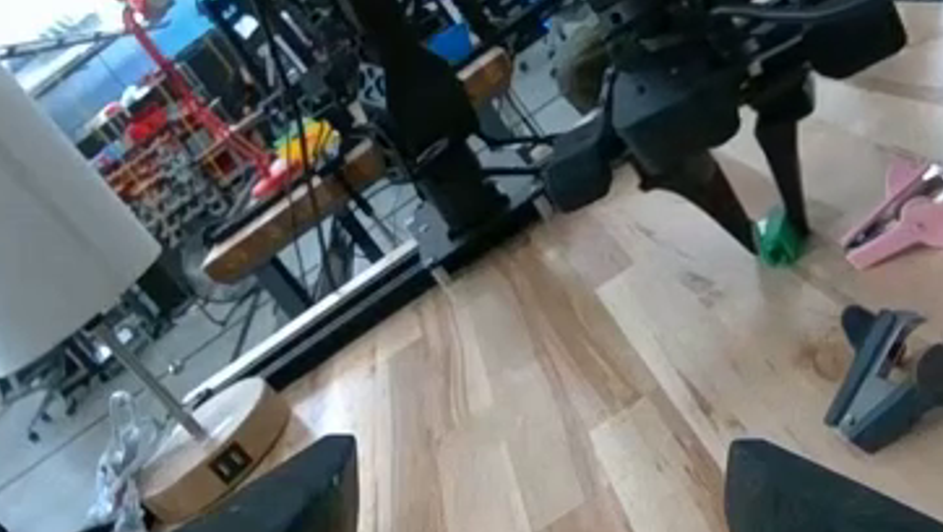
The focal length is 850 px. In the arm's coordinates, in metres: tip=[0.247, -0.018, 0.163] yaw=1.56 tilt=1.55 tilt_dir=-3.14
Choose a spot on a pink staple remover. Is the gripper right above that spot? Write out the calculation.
Pink staple remover: pixel (913, 220)
Where the gripper would land: below the picture
Gap right in the picture ≈ 0.139 m
Gap up in the picture ≈ 0.281 m
Picture right, in the arm's axes = (cos(yaw), sin(yaw)) = (cos(1.56), sin(1.56)) = (0.011, 1.000)
Picture up, in the arm's axes = (-sin(yaw), cos(yaw)) = (-1.000, 0.011)
Move = gap right * picture right + gap up * picture up = 0.139 * (0.011, 1.000) + 0.281 * (-1.000, 0.011) = (-0.279, 0.142) m
Goal = tip + move = (0.247, -0.018) + (-0.279, 0.142) = (-0.032, 0.124) m
Length of the move = sqrt((-0.279)^2 + 0.142^2) = 0.313 m
Lined up (within 0.02 m)? 0.313 >= 0.02, so no
